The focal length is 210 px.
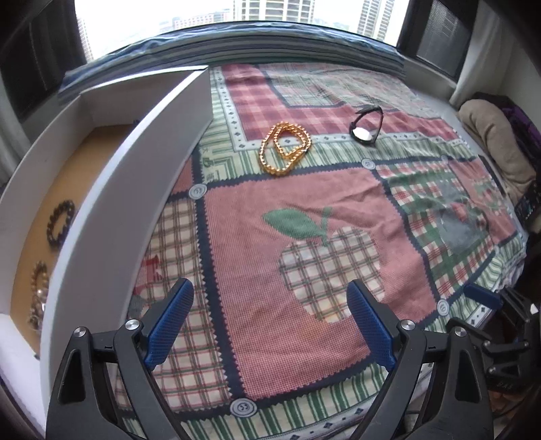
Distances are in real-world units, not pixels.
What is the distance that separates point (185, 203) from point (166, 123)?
3.81 inches

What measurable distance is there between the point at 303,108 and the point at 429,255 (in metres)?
0.326

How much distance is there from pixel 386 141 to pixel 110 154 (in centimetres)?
48.6

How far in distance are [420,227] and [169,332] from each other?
30.3 centimetres

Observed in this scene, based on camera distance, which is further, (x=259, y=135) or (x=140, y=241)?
(x=259, y=135)

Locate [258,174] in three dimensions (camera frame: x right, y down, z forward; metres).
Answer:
(-0.013, -0.063, 0.259)

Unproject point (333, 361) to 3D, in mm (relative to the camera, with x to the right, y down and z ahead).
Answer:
(58, 122, 150)

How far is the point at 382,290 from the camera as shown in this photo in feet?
0.604

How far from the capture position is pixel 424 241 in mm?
222

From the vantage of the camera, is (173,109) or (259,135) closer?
(173,109)

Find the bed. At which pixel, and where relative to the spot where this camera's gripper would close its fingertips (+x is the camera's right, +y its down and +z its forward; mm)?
(304, 210), offset (41, -51, 106)

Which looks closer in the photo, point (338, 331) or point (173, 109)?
point (338, 331)

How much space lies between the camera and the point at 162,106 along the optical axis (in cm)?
17.3

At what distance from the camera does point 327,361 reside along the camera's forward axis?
15.0cm

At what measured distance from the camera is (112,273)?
143 millimetres

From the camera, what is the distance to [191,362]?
0.478 feet

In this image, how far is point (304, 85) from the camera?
0.402m

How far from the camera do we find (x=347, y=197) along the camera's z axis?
24.8 centimetres
